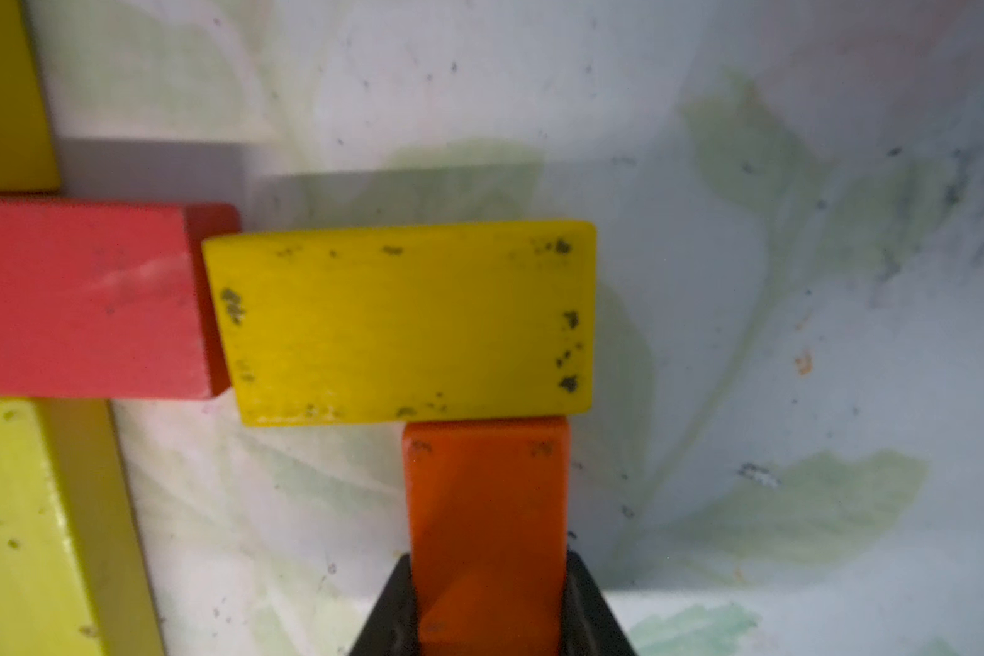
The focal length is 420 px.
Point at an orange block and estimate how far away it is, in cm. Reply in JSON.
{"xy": [486, 492], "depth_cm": 7.3}
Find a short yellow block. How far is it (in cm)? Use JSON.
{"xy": [404, 322], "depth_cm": 6.6}
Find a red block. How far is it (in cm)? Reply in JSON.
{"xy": [33, 295], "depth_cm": 6.5}
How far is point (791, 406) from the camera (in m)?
0.087
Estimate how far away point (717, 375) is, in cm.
8.5
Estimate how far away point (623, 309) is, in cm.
8.1
